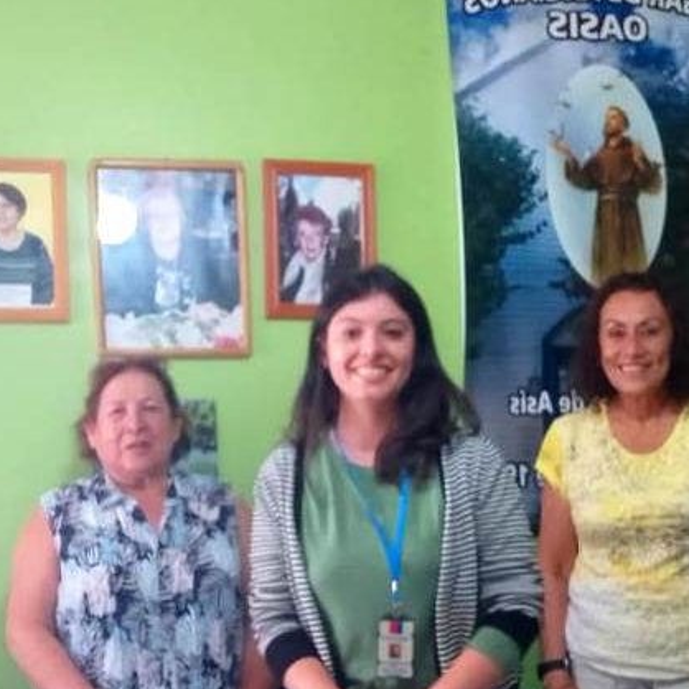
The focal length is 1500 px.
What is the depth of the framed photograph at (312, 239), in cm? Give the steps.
Opposite edges: (307, 159), (307, 319)
Actual span ≈ 34.0 cm
Apparent span = 319 - 159 = 160 px
Depth = focal length · actual span / apparent span = 1500 · 34.0 / 160 = 318.8 cm
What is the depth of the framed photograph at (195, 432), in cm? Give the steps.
Opposite edges: (198, 398), (198, 473)
Actual span ≈ 15.4 cm
Apparent span = 473 - 398 = 75 px
Depth = focal length · actual span / apparent span = 1500 · 15.4 / 75 = 308.0 cm
